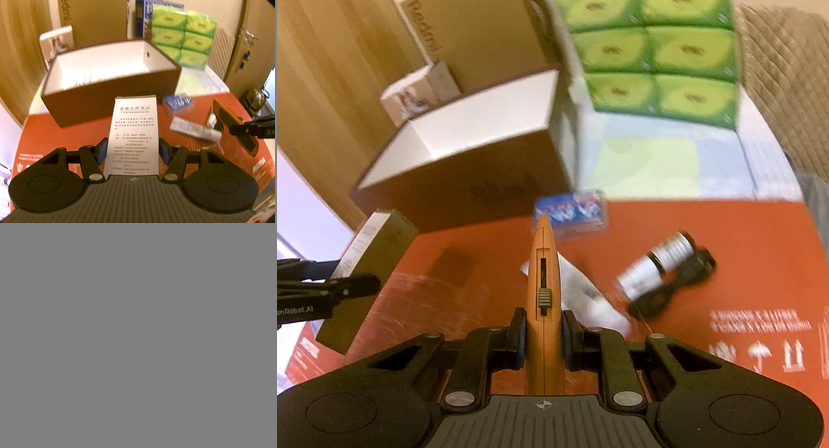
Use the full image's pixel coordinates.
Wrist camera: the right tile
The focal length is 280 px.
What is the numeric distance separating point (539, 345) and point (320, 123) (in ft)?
2.06

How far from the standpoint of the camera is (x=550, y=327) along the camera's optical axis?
0.12 meters

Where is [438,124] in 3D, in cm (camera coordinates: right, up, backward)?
(-23.7, 21.3, -54.0)

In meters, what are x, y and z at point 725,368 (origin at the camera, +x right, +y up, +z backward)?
(0.047, -0.038, -0.060)

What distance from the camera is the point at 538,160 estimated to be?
0.31 m

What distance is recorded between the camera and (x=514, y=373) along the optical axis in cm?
23.5

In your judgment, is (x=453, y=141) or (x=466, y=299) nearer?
(x=466, y=299)

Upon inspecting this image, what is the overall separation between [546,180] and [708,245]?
0.19 m

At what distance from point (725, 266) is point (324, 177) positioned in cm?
68.4

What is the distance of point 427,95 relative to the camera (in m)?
0.53

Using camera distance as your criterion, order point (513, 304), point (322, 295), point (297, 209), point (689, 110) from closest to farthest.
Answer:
point (322, 295), point (513, 304), point (689, 110), point (297, 209)

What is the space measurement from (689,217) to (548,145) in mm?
174

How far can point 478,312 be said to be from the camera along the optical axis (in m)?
0.30

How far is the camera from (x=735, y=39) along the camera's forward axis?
0.854 feet

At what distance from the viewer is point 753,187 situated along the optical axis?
0.29m

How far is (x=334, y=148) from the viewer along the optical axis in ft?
1.52

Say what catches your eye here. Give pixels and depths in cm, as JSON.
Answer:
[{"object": "counter", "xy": [735, 259], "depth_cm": 24.4}]

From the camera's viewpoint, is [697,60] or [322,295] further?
[697,60]
